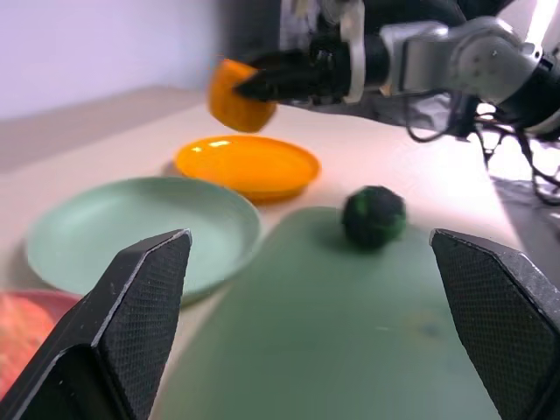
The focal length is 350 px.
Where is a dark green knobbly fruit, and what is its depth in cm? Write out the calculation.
Position in the image: (374, 214)
Endpoints: (342, 218), (405, 218)
Apparent size = 405 − 342 = 63 px
True size ≈ 5.8 cm
Depth = focal length × true size ÷ apparent size = 350 × 5.8 ÷ 63 = 32.2 cm
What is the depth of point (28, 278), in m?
0.257
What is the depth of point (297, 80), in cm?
30.1
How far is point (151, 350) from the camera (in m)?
0.073
